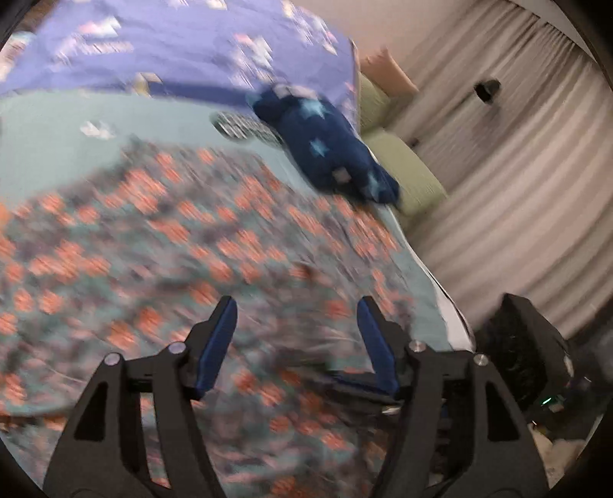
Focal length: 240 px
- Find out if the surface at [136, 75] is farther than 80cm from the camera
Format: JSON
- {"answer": false}
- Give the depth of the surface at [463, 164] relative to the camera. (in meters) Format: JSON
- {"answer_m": 1.015}
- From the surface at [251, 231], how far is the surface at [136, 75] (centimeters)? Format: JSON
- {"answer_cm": 51.8}
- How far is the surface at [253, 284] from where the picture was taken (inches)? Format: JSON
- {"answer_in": 7.6}
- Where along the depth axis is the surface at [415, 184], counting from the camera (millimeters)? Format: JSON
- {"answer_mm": 1035}
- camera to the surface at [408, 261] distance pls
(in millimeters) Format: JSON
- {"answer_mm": 446}
